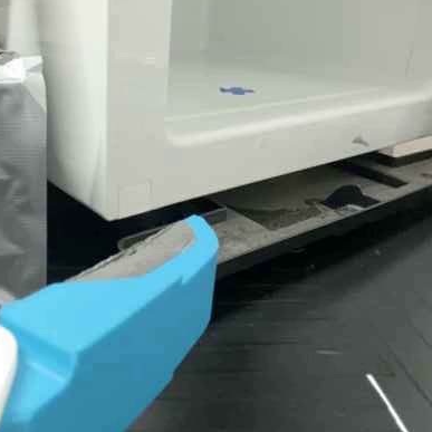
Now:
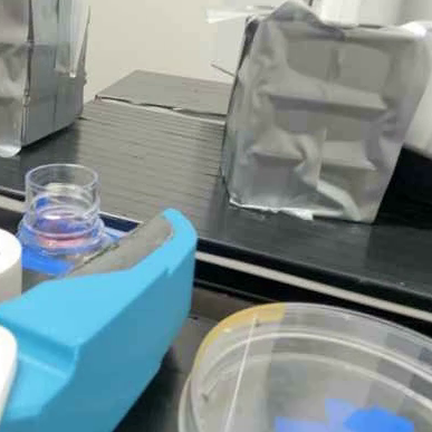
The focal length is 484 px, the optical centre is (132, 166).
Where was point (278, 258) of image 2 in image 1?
out of view
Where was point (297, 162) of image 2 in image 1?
out of view
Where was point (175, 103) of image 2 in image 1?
out of view
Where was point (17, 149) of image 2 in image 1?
out of view
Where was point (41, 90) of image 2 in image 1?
out of view
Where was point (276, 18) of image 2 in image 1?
out of view
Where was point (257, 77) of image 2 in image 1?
out of view
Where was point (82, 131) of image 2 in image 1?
out of view
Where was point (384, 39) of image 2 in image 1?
out of view
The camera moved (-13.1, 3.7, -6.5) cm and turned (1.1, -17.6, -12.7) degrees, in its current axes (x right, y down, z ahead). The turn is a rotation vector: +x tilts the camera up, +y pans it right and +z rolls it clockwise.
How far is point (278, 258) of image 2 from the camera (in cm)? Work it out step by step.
In image 1: out of view, so can't triangulate
Depth by eye: about 24.6 cm
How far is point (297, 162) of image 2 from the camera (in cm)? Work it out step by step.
In image 1: out of view, so can't triangulate
Depth by eye: about 29.4 cm
